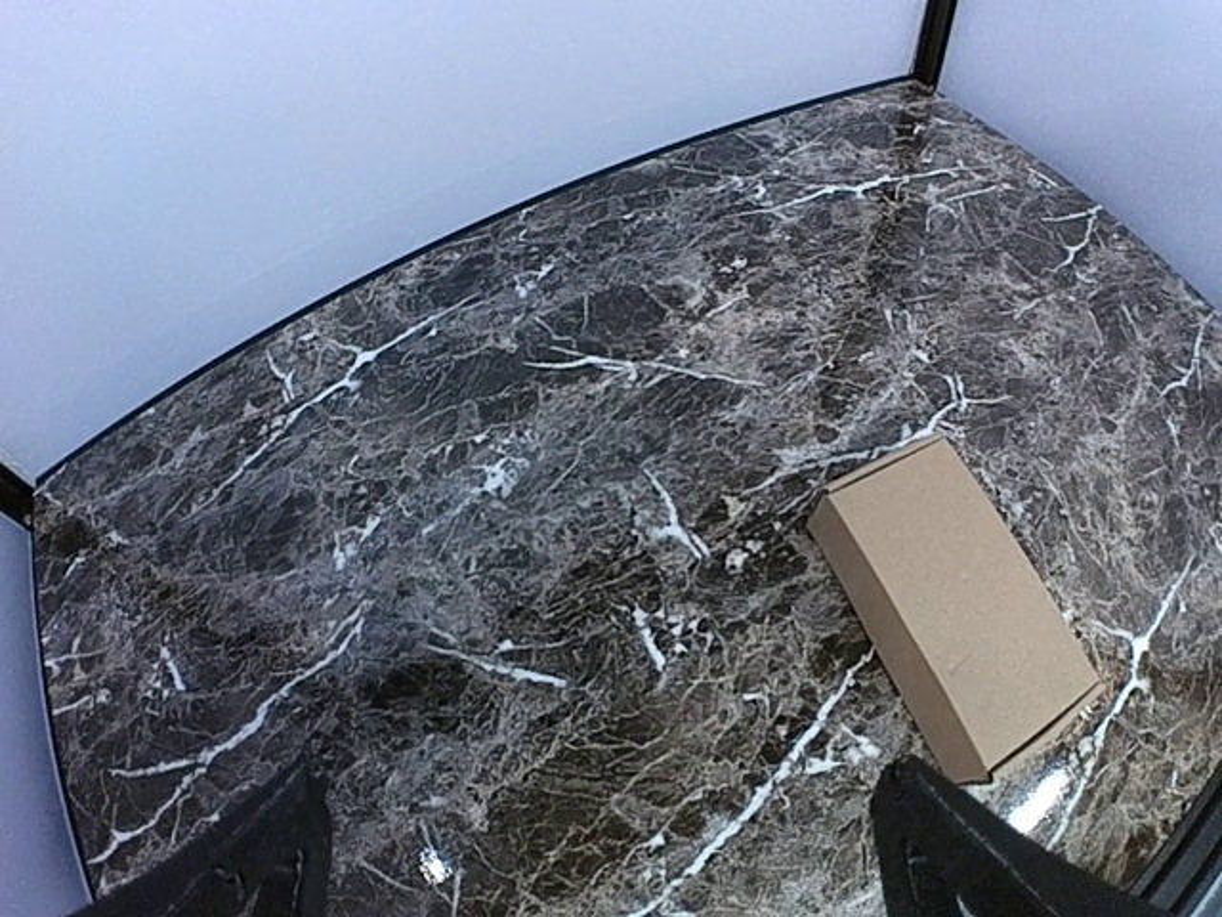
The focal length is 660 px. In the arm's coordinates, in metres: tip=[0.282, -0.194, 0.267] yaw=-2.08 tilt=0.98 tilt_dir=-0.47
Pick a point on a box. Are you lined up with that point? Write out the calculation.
Box: at (986, 663)
Going straight down, the gripper lands at: (638, 824)
Offset right in the picture ≈ 0.182 m
Offset up in the picture ≈ 0.059 m
Picture right, in the arm's axes = (cos(yaw), sin(yaw)) = (cos(-2.08), sin(-2.08)) = (-0.487, -0.873)
Picture up, in the arm's axes = (-sin(yaw), cos(yaw)) = (0.873, -0.487)
Move = offset right × picture right + offset up × picture up = 0.182 × (-0.487, -0.873) + 0.059 × (0.873, -0.487) = (-0.037, -0.188) m
New position = tip + move = (0.282, -0.194) + (-0.037, -0.188) = (0.245, -0.382) m
Distance to move = √((-0.037)² + (-0.188)²) = 0.192 m
Lined up (within 0.02 m)? 0.192 ≥ 0.02, so no
